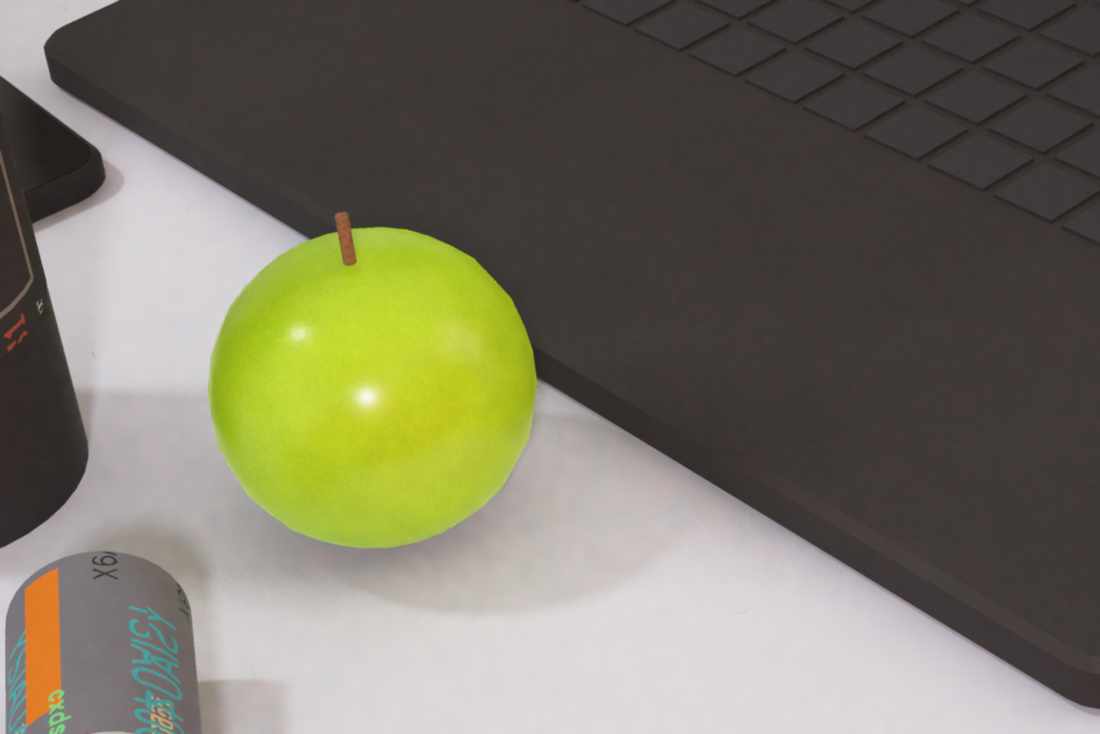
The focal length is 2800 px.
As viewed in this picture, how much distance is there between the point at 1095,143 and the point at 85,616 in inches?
9.79

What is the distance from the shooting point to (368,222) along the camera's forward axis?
609mm

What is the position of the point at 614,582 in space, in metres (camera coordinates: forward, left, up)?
(0.520, -0.012, -0.040)

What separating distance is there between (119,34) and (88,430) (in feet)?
0.490

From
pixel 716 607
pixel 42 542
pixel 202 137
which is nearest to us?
pixel 716 607

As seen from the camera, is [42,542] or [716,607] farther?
[42,542]

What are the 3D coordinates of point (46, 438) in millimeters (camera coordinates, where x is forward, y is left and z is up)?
(549, 99, -14)

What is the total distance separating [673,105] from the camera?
63.5cm

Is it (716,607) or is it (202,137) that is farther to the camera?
(202,137)

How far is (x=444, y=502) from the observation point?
51.2 centimetres

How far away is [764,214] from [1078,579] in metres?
0.135

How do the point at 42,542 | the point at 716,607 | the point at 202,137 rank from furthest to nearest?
the point at 202,137, the point at 42,542, the point at 716,607

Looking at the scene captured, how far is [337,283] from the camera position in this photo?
50.9 centimetres

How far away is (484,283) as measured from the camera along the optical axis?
52.0 cm

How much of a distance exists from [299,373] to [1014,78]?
0.671 feet

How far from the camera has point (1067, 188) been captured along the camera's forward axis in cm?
58.7

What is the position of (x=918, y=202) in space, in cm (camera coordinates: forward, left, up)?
(59.1, -7.8, 3.5)

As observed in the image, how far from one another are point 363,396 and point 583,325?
0.265 feet

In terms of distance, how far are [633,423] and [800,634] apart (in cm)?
6.7

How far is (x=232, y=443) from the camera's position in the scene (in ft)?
1.688

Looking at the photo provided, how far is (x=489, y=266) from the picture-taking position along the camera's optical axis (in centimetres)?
58.9

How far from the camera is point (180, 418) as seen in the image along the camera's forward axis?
1.896 ft

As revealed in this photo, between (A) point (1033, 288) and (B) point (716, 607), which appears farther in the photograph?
(A) point (1033, 288)
